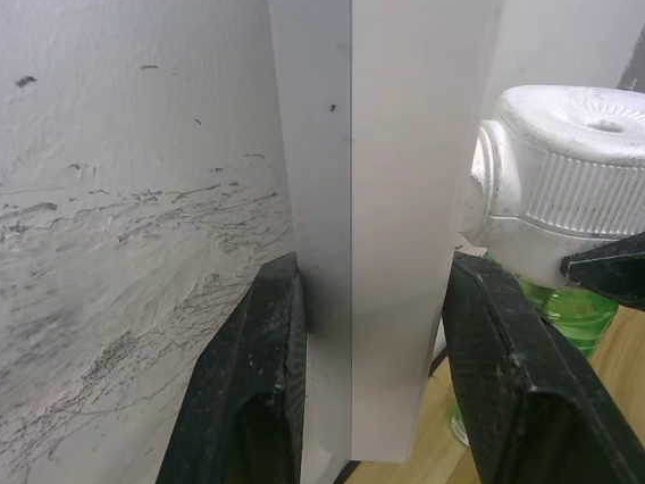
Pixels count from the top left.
The picture puts the surface at (110, 185) at a depth of 8.5 cm.
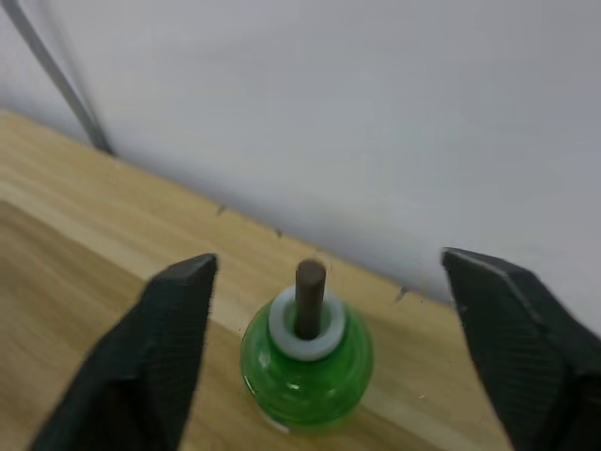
The picture puts the surface at (218, 249) at a depth of 17.9 cm.
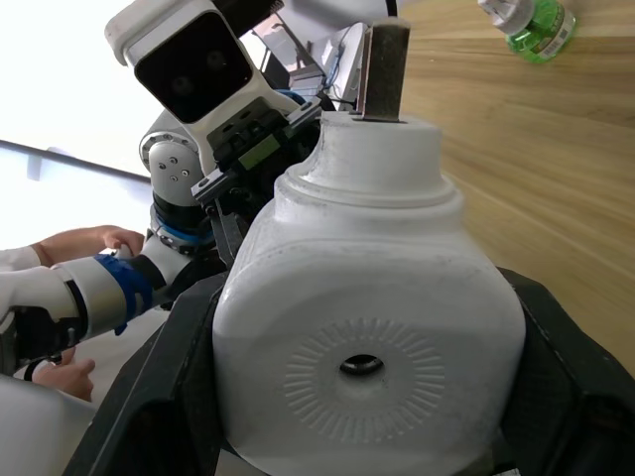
The picture puts the surface at (571, 175) at a depth of 27.8 cm.
